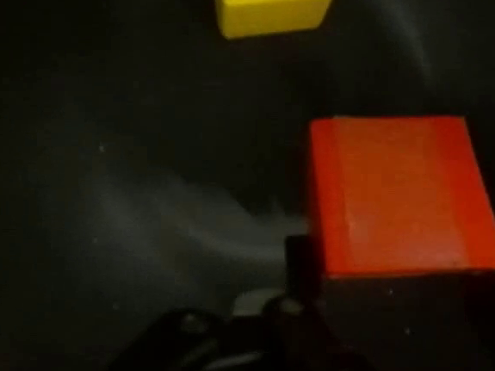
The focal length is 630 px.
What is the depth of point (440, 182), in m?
0.15
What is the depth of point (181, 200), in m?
0.19
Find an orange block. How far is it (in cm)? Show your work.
Position in the image: (401, 216)
Edge pixels: (312, 197), (485, 194)
Size in the image = √((485 − 312)² + (197 − 194)²) = 173 px
Physical size ≈ 4.2 cm
Distance = focal length × physical size ÷ size in the image = 630 × 4.2 ÷ 173 = 15.3 cm
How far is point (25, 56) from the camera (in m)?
0.15
